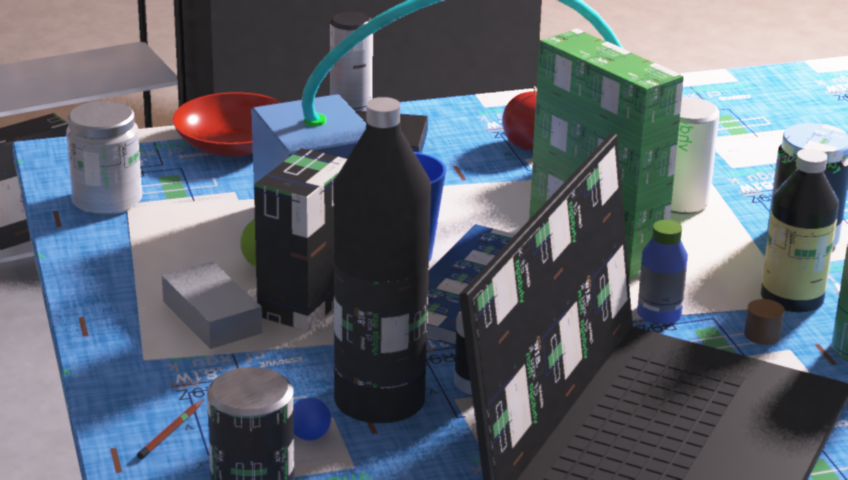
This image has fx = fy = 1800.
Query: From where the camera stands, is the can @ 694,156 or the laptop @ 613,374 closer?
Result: The laptop
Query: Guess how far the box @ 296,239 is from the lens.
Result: 1.79 m
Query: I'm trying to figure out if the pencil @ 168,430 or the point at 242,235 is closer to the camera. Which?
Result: The pencil @ 168,430
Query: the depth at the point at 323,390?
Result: 1.75 m
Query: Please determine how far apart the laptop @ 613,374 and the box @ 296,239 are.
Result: 0.34 m
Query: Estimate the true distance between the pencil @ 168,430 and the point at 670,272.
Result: 0.54 m
